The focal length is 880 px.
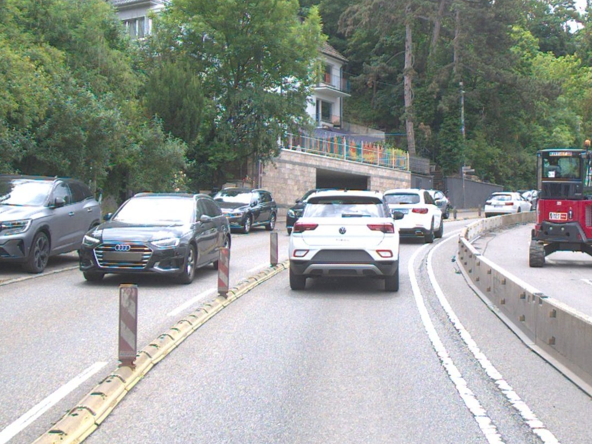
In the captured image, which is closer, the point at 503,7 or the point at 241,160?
the point at 241,160

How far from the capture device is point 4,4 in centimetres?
2555

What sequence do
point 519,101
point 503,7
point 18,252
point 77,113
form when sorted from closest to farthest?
point 18,252, point 77,113, point 503,7, point 519,101

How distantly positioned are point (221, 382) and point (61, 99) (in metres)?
17.2

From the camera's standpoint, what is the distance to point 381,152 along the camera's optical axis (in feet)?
199

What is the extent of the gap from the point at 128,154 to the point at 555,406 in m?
20.7

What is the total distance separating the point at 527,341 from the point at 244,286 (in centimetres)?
557

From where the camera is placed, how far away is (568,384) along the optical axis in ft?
23.8

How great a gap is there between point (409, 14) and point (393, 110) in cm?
1195

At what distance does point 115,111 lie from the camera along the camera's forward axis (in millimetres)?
25204

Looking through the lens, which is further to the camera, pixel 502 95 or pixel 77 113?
pixel 502 95

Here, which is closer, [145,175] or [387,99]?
[145,175]

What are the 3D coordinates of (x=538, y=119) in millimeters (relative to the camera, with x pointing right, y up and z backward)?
(21621, 8736, -77137)

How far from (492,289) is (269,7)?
27.3m

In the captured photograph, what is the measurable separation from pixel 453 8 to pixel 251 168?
944 inches

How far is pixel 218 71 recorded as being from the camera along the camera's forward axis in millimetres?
39208

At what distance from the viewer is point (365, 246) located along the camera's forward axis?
1310cm

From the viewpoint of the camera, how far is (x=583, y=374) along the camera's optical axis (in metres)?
7.48

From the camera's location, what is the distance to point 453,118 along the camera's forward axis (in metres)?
63.2

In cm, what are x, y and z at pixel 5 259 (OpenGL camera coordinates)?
(-484, -59, -1484)

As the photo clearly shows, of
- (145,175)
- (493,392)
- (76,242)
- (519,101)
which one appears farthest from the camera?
(519,101)

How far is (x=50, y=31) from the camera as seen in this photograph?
28.0 meters

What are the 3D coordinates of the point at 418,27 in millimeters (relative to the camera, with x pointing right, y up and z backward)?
(10033, 15147, -70893)
